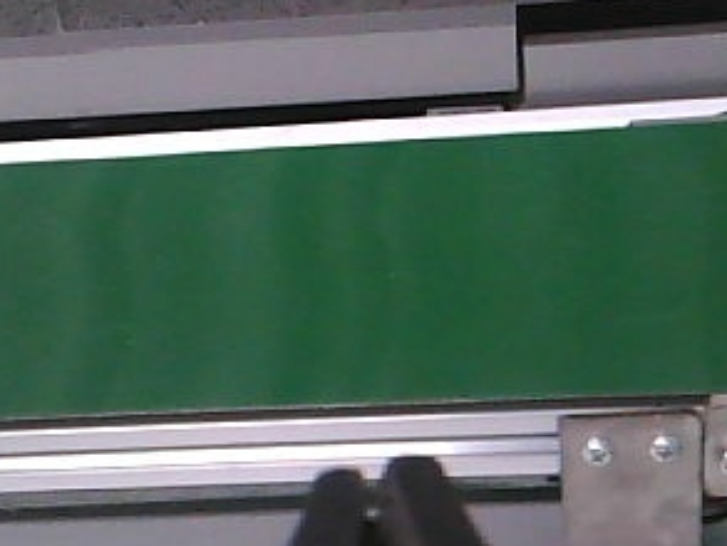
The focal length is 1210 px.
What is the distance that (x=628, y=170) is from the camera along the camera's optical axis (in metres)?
0.392

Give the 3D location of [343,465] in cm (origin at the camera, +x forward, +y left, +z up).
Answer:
(31.1, 0.5, -4.9)

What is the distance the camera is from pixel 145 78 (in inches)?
24.01

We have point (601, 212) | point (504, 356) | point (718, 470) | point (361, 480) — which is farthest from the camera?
point (601, 212)

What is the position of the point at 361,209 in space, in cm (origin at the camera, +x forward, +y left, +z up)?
(38.9, 0.1, 2.0)

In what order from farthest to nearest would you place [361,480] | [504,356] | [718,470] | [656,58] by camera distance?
[656,58], [504,356], [718,470], [361,480]

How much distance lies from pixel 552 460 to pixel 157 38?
367 millimetres

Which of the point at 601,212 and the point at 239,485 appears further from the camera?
the point at 601,212

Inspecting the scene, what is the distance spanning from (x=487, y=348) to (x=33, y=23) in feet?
1.180

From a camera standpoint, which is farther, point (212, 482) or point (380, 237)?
point (380, 237)

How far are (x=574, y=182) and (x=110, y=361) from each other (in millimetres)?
156

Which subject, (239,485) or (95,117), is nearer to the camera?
(239,485)

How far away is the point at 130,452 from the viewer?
0.317 m

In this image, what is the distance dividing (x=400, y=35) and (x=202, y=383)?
311 millimetres

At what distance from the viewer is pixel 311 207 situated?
1.294ft

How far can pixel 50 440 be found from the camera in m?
0.317

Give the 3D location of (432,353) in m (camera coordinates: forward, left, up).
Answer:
(0.319, -0.018, -0.021)

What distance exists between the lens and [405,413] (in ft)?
0.995

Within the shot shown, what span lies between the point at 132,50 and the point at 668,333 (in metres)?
0.368

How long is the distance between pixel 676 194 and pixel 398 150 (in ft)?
0.322

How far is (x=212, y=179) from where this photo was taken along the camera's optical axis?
0.417 metres

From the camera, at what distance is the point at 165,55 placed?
1.975 feet

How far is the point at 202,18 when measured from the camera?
1.906ft
